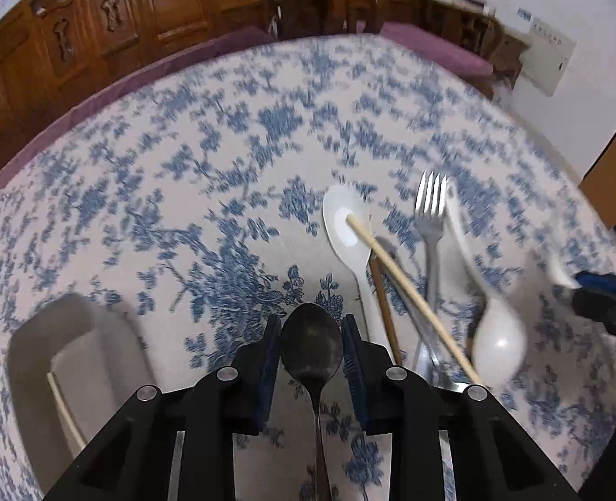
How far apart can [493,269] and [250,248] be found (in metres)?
0.20

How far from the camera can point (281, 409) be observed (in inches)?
5.55

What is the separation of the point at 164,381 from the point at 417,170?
27.5 cm

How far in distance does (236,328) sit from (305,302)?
0.05 metres

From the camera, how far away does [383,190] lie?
22.3 cm

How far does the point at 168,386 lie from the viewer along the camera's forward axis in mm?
145

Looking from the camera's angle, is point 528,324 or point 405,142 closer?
point 528,324

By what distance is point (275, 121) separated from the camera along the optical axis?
0.27 m

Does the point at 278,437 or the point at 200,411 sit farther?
the point at 278,437

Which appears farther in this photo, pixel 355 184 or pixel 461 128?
pixel 461 128

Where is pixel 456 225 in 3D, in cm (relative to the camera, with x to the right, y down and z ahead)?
(12.6, -2.2, 20.4)

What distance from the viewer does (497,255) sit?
0.629ft

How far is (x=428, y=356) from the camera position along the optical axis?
15.5cm

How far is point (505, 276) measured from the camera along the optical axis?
0.18 metres

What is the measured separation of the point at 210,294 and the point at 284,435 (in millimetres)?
106

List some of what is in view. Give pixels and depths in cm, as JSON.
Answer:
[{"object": "pale chopstick", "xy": [416, 295], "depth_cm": 16.5}, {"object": "metal fork", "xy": [431, 212], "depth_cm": 21.1}, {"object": "brown chopstick", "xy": [383, 304], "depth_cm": 17.1}, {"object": "white soup spoon", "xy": [497, 343], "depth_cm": 13.9}, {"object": "dark metal spoon", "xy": [311, 348], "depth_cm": 11.9}, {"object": "floral tablecloth", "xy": [225, 176], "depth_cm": 23.1}]

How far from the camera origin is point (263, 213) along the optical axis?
0.21 m

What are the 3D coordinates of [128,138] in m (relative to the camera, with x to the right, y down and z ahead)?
(-0.237, -0.149, 0.276)
